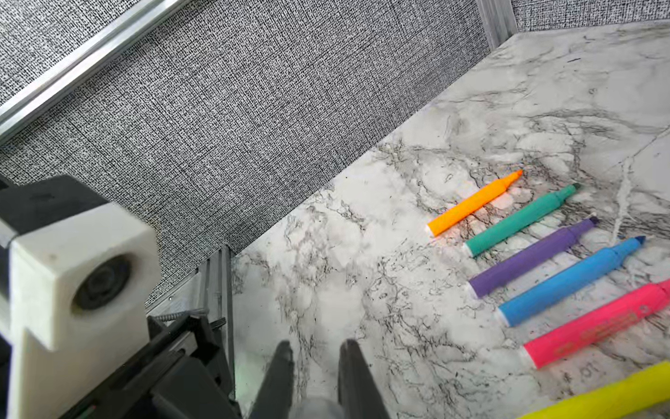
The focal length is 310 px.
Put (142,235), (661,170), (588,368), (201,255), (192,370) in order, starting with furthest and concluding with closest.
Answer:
(201,255) → (661,170) → (588,368) → (192,370) → (142,235)

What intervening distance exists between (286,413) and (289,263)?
41.7 centimetres

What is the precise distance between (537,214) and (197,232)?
569 millimetres

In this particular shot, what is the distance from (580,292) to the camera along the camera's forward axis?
25.1cm

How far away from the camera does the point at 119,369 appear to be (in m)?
0.13

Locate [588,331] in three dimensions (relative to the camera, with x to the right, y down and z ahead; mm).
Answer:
(171, 76, 223)

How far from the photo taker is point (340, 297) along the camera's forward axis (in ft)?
1.23

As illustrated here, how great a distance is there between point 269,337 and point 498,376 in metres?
0.25

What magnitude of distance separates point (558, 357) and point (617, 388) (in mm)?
33

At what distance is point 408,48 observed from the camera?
626 millimetres

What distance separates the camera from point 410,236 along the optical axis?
1.257 feet

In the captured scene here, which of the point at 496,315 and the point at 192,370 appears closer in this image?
the point at 192,370

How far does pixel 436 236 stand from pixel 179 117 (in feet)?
1.53

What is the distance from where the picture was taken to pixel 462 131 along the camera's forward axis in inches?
18.68

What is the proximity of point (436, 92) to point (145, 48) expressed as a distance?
57.4 cm

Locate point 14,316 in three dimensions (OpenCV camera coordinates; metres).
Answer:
(-0.091, 0.028, 0.085)

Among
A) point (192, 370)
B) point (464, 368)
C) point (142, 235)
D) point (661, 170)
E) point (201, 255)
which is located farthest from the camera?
point (201, 255)

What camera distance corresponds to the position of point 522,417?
210mm

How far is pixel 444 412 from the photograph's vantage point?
0.802 ft

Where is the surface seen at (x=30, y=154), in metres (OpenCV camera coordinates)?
(-0.499, -0.085, 0.475)

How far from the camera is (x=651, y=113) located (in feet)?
1.06

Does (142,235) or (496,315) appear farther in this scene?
(496,315)

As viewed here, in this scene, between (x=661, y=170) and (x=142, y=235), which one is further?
(x=661, y=170)
